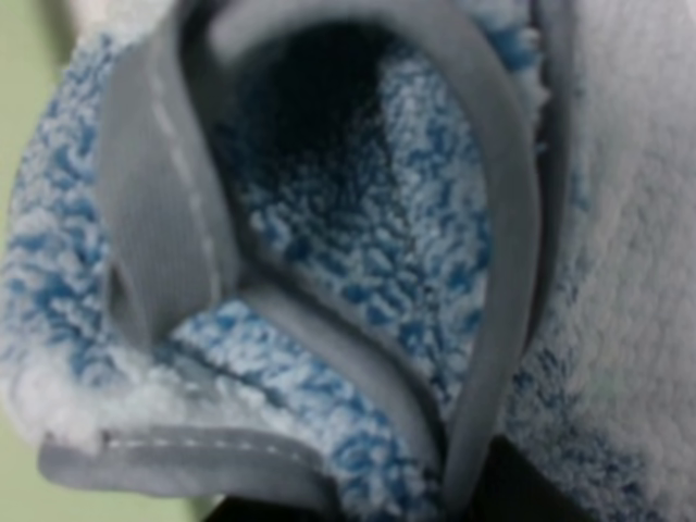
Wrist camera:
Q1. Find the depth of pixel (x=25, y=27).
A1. around 19 centimetres

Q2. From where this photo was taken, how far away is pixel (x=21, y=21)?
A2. around 19 centimetres

